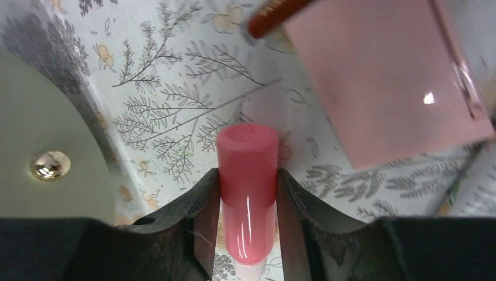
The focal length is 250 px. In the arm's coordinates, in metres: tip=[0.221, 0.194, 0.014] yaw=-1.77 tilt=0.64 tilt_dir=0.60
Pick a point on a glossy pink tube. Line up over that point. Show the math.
Glossy pink tube: at (247, 194)
Where the gripper would land: (249, 174)
Gap right in the image ≈ 0.009 m
Gap up in the image ≈ 0.001 m
Image right, in the arm's axes = (cos(yaw), sin(yaw)) = (cos(-1.77), sin(-1.77)) = (-0.198, -0.980)
Image up, in the arm's axes = (-sin(yaw), cos(yaw)) = (0.980, -0.198)
Move = gap right × image right + gap up × image up = 0.009 × (-0.198, -0.980) + 0.001 × (0.980, -0.198) = (-0.001, -0.009) m
Goal = tip + move = (0.221, 0.194) + (-0.001, -0.009) = (0.220, 0.185) m
Length of the move = √((-0.001)² + (-0.009)²) = 0.009 m
Already lined up (within 0.02 m)? 0.009 < 0.02, so yes
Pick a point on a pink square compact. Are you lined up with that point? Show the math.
Pink square compact: at (381, 82)
Where the gripper would land: (249, 174)
Gap right in the image ≈ 0.059 m
Gap up in the image ≈ 0.060 m
Image right, in the arm's axes = (cos(yaw), sin(yaw)) = (cos(-1.77), sin(-1.77)) = (-0.198, -0.980)
Image up, in the arm's axes = (-sin(yaw), cos(yaw)) = (0.980, -0.198)
Move = gap right × image right + gap up × image up = 0.059 × (-0.198, -0.980) + 0.060 × (0.980, -0.198) = (0.047, -0.070) m
Goal = tip + move = (0.221, 0.194) + (0.047, -0.070) = (0.268, 0.124) m
Length of the move = √(0.047² + (-0.070)²) = 0.084 m
Lined up (within 0.02 m)? 0.084 ≥ 0.02, so no
